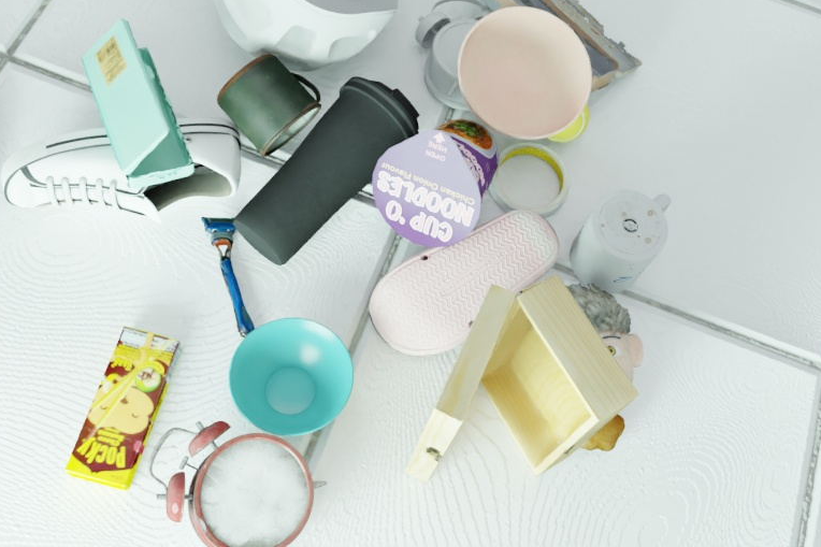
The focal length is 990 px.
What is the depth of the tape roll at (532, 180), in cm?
114.7
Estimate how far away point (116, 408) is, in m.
0.95
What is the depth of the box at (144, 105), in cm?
100.0
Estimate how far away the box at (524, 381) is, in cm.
91.1
